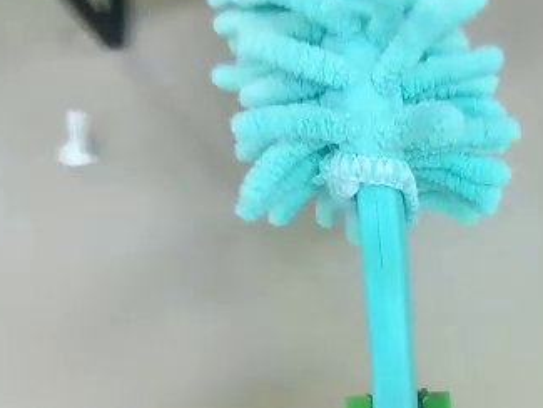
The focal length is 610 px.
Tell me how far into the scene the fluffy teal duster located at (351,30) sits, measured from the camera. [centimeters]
The depth is 12.3 cm.
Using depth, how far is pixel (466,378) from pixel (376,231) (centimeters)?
Estimated: 19.1 cm.
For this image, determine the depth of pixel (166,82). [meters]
The camera is 0.303 m from pixel (166,82).
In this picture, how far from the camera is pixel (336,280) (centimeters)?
About 29.0 cm.
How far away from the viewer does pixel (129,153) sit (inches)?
Close to 11.8 in.
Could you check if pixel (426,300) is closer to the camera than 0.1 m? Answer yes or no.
no
